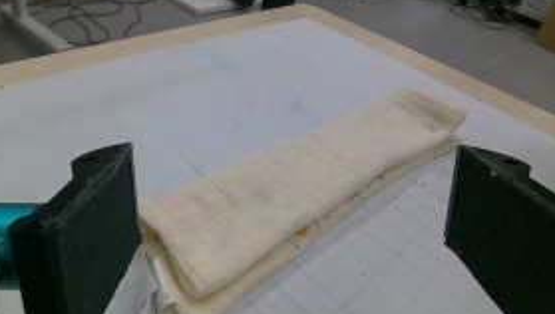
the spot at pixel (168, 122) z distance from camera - 0.344 m
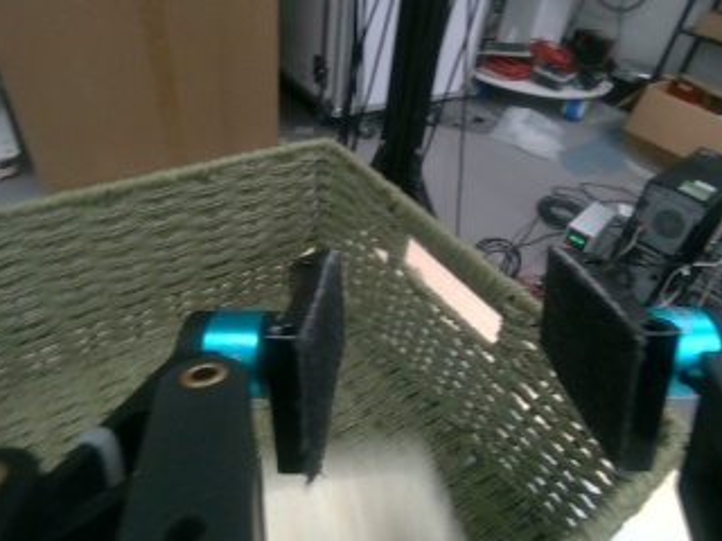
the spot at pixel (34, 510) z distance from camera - 0.052 m
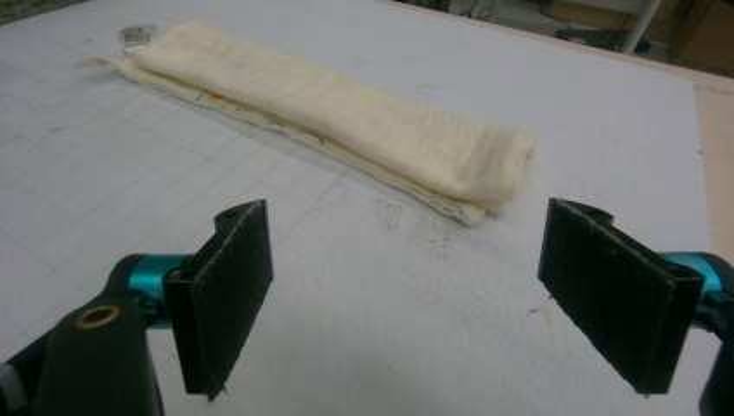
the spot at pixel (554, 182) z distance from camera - 0.228 m
